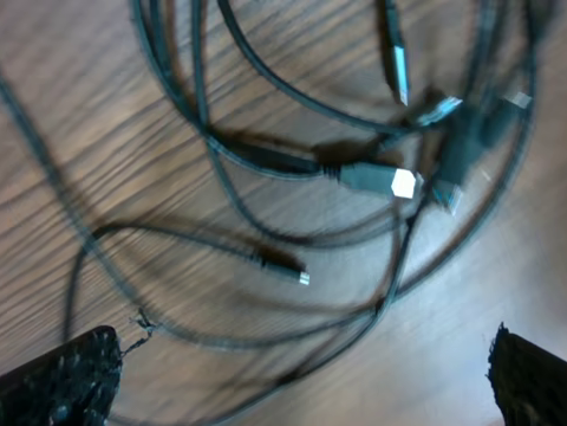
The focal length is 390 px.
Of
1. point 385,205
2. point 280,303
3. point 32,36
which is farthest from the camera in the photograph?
point 280,303

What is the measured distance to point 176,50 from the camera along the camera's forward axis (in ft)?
0.567

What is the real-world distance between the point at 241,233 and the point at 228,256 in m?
0.016

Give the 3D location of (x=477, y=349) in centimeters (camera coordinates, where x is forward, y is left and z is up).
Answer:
(25.9, -13.6, -9.6)

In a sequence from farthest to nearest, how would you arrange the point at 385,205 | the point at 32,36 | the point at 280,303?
the point at 280,303 > the point at 385,205 > the point at 32,36

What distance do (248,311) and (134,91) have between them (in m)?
0.138

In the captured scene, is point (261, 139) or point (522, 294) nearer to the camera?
point (261, 139)

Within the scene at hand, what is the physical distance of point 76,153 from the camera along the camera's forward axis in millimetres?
193

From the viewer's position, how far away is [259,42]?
6.75 inches

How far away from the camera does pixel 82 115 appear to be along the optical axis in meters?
0.185

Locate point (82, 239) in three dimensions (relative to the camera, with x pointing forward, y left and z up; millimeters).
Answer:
(214, 108, -14)

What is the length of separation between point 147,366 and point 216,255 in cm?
9.9

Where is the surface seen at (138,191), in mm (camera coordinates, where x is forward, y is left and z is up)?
(202, 74, 11)

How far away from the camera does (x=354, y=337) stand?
0.250m

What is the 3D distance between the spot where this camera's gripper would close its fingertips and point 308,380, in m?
0.191

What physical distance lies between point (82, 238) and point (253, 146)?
0.349ft

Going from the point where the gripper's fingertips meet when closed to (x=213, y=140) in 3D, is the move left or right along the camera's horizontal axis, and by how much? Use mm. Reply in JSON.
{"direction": "left", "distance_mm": 40}

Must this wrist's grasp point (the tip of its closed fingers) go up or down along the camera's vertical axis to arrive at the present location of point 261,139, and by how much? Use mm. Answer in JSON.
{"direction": "up", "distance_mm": 70}

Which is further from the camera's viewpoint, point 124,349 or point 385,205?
point 124,349

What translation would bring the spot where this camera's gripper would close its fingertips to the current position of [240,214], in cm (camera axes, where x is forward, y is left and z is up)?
(11.4, 2.9, 3.3)

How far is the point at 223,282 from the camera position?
0.228 meters

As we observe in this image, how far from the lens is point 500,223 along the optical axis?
214 millimetres

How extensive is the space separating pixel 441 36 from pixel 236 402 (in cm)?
26.2

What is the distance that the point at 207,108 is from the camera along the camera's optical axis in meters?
0.184

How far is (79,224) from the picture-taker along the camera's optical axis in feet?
0.687

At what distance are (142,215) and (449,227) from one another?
170 mm
